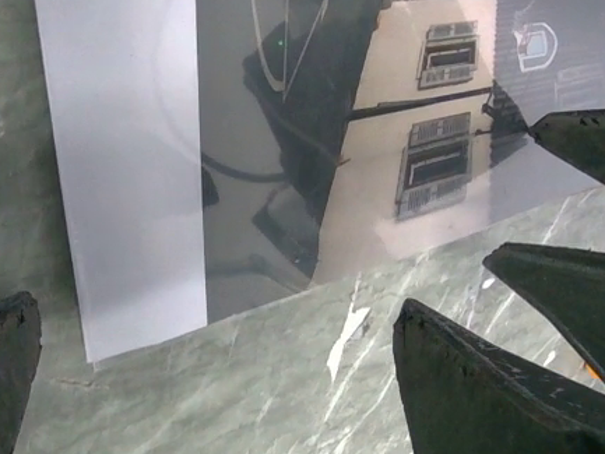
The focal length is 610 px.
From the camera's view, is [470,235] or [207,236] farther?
[470,235]

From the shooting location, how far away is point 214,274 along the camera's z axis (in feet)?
0.597

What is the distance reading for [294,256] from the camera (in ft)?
0.651

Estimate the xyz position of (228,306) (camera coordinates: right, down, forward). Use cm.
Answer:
(-2.4, 2.5, 19.1)

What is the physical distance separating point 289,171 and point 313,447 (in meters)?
0.130

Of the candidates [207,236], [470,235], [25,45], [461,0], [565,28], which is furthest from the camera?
[470,235]

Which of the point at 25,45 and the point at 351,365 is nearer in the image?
the point at 25,45

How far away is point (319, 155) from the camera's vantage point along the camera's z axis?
0.613 ft

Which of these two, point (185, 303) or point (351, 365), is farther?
point (351, 365)

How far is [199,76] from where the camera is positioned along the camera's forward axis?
0.152 meters

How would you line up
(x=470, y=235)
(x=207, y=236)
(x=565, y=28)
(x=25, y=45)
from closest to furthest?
(x=25, y=45), (x=207, y=236), (x=565, y=28), (x=470, y=235)

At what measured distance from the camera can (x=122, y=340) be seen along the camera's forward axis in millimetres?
171

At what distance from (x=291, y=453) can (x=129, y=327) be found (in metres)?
0.107

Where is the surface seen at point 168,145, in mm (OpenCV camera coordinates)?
(-35, -21, 155)

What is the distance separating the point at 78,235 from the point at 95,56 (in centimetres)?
4.5

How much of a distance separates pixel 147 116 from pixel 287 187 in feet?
0.171

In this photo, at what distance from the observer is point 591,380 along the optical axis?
1.344 feet

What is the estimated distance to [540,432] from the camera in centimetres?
7.9

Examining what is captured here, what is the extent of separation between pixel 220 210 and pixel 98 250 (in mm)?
37

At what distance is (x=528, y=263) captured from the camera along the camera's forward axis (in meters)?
0.192

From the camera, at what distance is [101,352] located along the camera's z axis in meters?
0.168

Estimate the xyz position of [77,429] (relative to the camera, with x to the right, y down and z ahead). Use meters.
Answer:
(-0.068, 0.061, 0.174)

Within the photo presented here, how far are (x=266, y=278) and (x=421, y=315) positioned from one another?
7.3 cm
